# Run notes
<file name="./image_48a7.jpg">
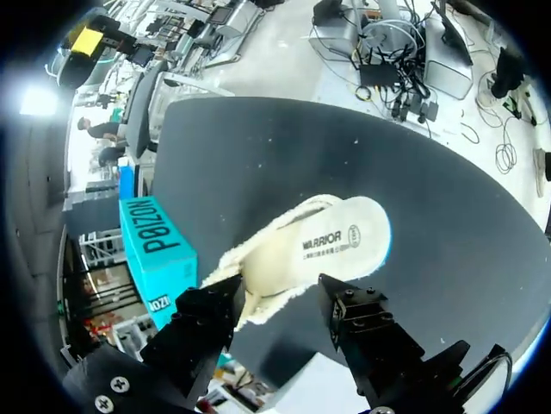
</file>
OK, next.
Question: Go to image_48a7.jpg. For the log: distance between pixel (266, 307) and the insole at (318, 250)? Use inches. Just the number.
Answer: 3.4

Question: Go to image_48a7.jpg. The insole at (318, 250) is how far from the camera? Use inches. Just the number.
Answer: 6.5

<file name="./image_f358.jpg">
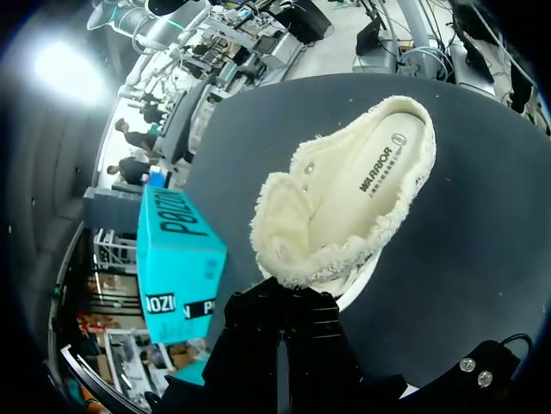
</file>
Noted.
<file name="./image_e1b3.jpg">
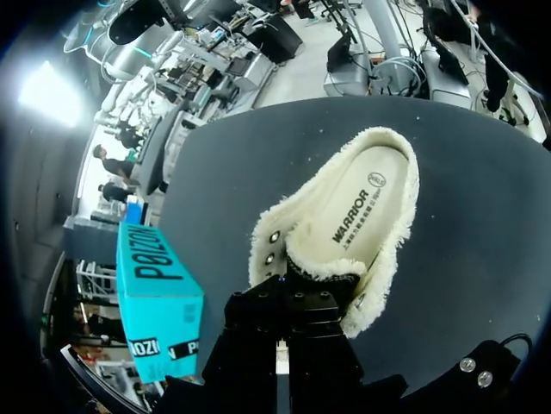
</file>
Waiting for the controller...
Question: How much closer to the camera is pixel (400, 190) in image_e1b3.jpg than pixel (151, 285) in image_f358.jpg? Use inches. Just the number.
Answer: 4.9

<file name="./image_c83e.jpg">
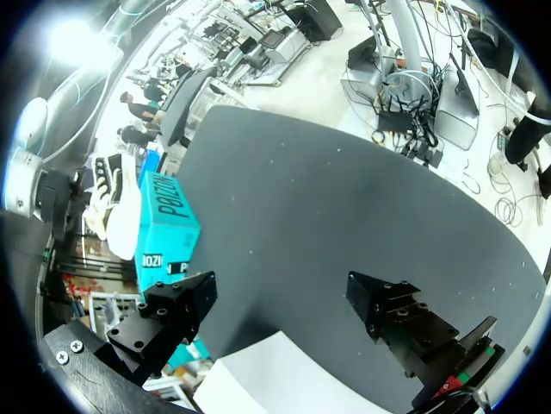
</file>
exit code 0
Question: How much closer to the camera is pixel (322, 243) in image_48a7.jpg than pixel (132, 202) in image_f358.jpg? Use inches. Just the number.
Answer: 42.4

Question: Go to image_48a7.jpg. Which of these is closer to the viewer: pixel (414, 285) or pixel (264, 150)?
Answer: pixel (414, 285)

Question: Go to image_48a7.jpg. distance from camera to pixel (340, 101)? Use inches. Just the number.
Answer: 30.3

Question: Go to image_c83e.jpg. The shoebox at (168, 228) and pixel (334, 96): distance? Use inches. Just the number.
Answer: 53.3

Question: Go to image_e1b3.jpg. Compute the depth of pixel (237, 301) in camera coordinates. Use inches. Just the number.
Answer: 3.1

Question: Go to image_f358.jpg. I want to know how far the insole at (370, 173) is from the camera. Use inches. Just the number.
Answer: 5.8

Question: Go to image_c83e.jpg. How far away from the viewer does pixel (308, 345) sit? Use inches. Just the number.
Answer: 9.8

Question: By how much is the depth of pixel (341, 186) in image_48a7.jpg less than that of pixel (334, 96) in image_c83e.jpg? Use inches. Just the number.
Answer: 36.0

